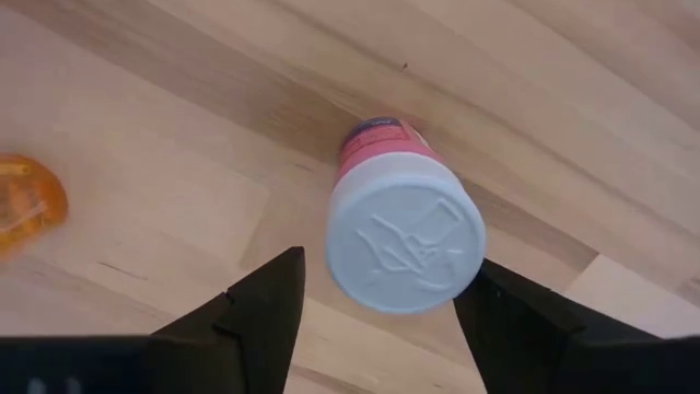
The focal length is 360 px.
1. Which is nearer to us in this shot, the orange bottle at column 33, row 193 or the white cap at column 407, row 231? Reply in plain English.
Should be the white cap.
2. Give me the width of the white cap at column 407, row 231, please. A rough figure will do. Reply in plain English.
That'd be about 34 mm.
